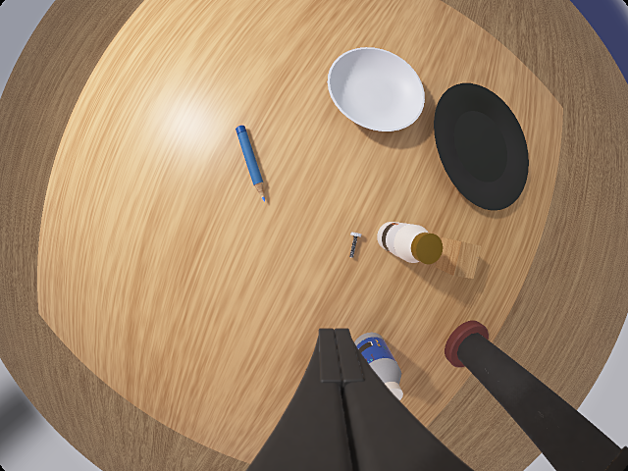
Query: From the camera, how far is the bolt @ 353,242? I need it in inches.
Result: Its depth is about 12.6 in.
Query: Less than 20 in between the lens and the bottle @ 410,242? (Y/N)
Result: Y.
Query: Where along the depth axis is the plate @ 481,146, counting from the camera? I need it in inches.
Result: The depth is 12.4 in.
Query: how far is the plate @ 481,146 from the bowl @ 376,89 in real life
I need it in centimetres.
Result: Close to 19.6 cm.
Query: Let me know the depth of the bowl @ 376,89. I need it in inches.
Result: About 12.0 in.
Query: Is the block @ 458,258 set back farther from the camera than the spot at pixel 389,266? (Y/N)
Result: N.
